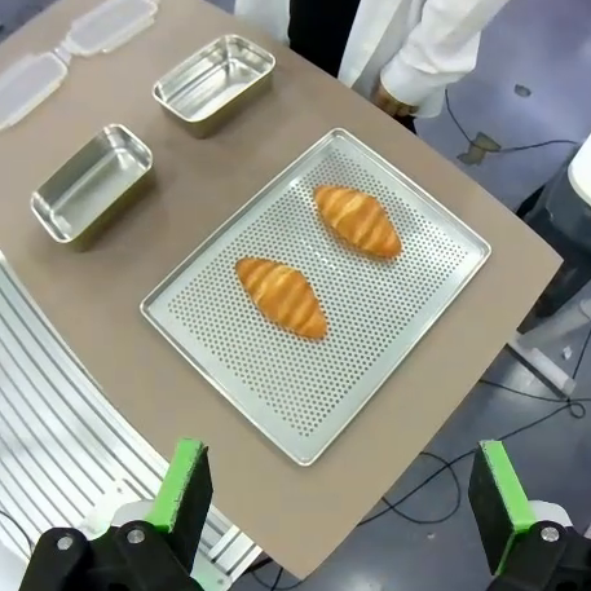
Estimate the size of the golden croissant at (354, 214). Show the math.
Real size ≈ 14.1 cm
Edges: (323, 186), (397, 253)
Size in pixels = √((397 − 323)² + (253 − 186)²) = 100 px
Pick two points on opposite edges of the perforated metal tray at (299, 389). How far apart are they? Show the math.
Real size ≈ 30.9 cm
Edges: (236, 212), (400, 360)
Size in pixels = √((400 − 236)² + (360 − 212)²) = 221 px
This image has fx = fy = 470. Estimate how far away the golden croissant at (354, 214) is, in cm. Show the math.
Depth = focal length × real size / size in pixels = 470 × 14.1 / 100 = 66.3 cm
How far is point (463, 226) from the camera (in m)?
0.666
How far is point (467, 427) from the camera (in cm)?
149.0
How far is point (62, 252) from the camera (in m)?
0.616
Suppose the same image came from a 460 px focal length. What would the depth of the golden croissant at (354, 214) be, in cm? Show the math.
Depth = focal length × real size / size in pixels = 460 × 14.1 / 100 = 64.9 cm
